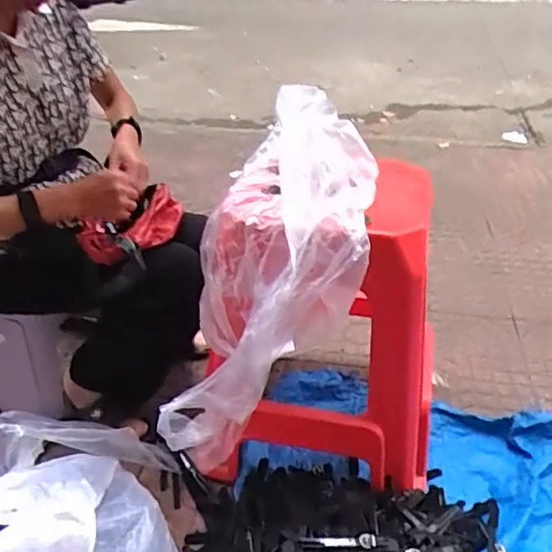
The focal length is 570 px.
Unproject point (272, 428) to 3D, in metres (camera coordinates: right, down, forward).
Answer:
(-0.005, 0.253, 0.941)

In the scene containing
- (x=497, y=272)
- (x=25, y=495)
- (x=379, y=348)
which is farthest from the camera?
(x=497, y=272)

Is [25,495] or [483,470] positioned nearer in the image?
[25,495]

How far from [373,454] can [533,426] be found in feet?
1.24

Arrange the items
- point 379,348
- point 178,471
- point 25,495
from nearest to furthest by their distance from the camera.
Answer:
point 25,495 → point 379,348 → point 178,471

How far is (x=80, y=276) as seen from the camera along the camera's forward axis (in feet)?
3.02

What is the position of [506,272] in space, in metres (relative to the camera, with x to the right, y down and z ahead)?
(0.694, -0.009, 1.709)

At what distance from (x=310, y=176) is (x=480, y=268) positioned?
1.07m

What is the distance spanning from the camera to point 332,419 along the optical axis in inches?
35.50

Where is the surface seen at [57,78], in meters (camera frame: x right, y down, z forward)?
(-0.366, -0.331, 0.997)

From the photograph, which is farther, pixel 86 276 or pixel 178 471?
pixel 178 471

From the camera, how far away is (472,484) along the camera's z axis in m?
1.02

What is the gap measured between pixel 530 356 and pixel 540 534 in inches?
20.46

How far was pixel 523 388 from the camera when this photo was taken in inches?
48.18

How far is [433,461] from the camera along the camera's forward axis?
42.30 inches

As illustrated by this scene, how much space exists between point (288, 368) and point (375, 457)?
0.45 metres

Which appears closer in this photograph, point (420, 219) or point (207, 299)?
point (420, 219)

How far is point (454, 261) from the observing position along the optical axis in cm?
174.3

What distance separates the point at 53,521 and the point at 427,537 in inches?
20.79

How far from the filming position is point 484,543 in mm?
882

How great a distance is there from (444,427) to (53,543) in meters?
0.73

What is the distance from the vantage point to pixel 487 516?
3.106ft

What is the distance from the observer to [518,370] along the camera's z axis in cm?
127.0
